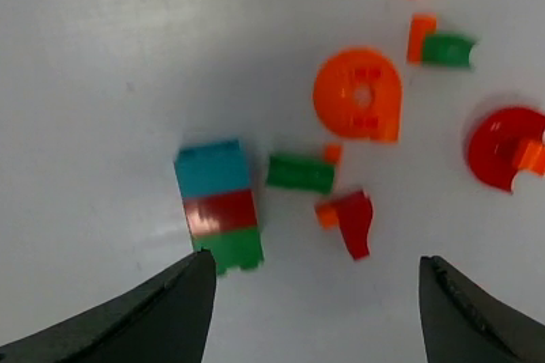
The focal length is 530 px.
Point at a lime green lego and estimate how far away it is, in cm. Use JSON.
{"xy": [237, 248], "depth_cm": 25.3}
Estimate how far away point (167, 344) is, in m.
0.110
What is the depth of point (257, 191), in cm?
27.4
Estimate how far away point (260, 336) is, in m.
0.300
